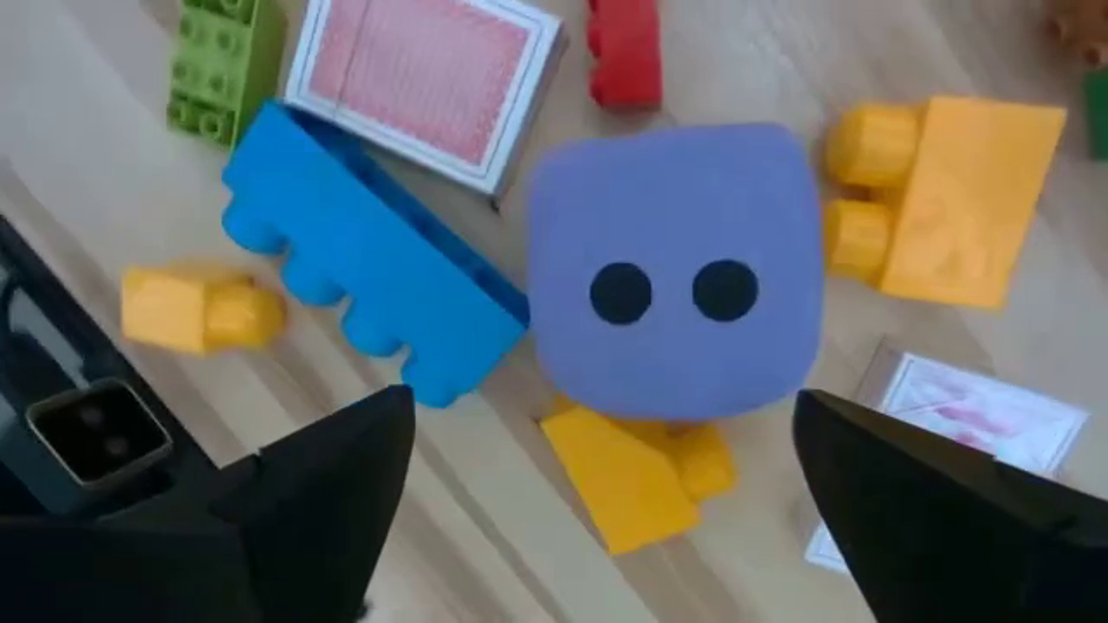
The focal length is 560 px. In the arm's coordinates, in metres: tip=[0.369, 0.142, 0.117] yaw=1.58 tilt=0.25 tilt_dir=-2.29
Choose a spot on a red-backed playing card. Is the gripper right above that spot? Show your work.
Red-backed playing card: pixel (425, 78)
Where the gripper would land: (626, 348)
Offset right in the image ≈ -0.080 m
Offset up in the image ≈ 0.085 m
Image right, in the arm's axes = (cos(yaw), sin(yaw)) = (cos(1.58), sin(1.58)) = (-0.009, 1.000)
Image up, in the arm's axes = (-sin(yaw), cos(yaw)) = (-1.000, -0.009)
Move = offset right × image right + offset up × image up = -0.080 × (-0.009, 1.000) + 0.085 × (-1.000, -0.009) = (-0.084, -0.081) m
Target = tip + move = (0.369, 0.142) + (-0.084, -0.081) = (0.285, 0.061) m
Distance to move = √((-0.084)² + (-0.081)²) = 0.117 m
Lined up (within 0.02 m)? 0.117 ≥ 0.02, so no
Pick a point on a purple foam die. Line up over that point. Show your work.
Purple foam die: pixel (674, 296)
Where the gripper would land: (626, 348)
Offset right in the image ≈ 0.012 m
Offset up in the image ≈ 0.015 m
Image right, in the arm's axes = (cos(yaw), sin(yaw)) = (cos(1.58), sin(1.58)) = (-0.009, 1.000)
Image up, in the arm's axes = (-sin(yaw), cos(yaw)) = (-1.000, -0.009)
Move = offset right × image right + offset up × image up = 0.012 × (-0.009, 1.000) + 0.015 × (-1.000, -0.009) = (-0.015, 0.012) m
Target = tip + move = (0.369, 0.142) + (-0.015, 0.012) = (0.354, 0.154) m
Distance to move = √((-0.015)² + 0.012²) = 0.019 m
Already lined up (within 0.02 m)? 0.019 < 0.02, so yes
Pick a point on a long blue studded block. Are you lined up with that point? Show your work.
Long blue studded block: pixel (374, 284)
Where the gripper would land: (626, 348)
Offset right in the image ≈ -0.100 m
Offset up in the image ≈ 0.009 m
Image right, in the arm's axes = (cos(yaw), sin(yaw)) = (cos(1.58), sin(1.58)) = (-0.009, 1.000)
Image up, in the arm's axes = (-sin(yaw), cos(yaw)) = (-1.000, -0.009)
Move = offset right × image right + offset up × image up = -0.100 × (-0.009, 1.000) + 0.009 × (-1.000, -0.009) = (-0.008, -0.100) m
Target = tip + move = (0.369, 0.142) + (-0.008, -0.100) = (0.361, 0.042) m
Distance to move = √((-0.008)² + (-0.100)²) = 0.100 m
Lined up (within 0.02 m)? 0.100 ≥ 0.02, so no
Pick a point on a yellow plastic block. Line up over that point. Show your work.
Yellow plastic block: pixel (946, 191)
Where the gripper would land: (626, 348)
Offset right in the image ≈ 0.095 m
Offset up in the image ≈ 0.044 m
Image right, in the arm's axes = (cos(yaw), sin(yaw)) = (cos(1.58), sin(1.58)) = (-0.009, 1.000)
Image up, in the arm's axes = (-sin(yaw), cos(yaw)) = (-1.000, -0.009)
Move = offset right × image right + offset up × image up = 0.095 × (-0.009, 1.000) + 0.044 × (-1.000, -0.009) = (-0.045, 0.095) m
Target = tip + move = (0.369, 0.142) + (-0.045, 0.095) = (0.324, 0.237) m
Distance to move = √((-0.045)² + 0.095²) = 0.105 m
Already lined up (within 0.02 m)? 0.105 ≥ 0.02, so no
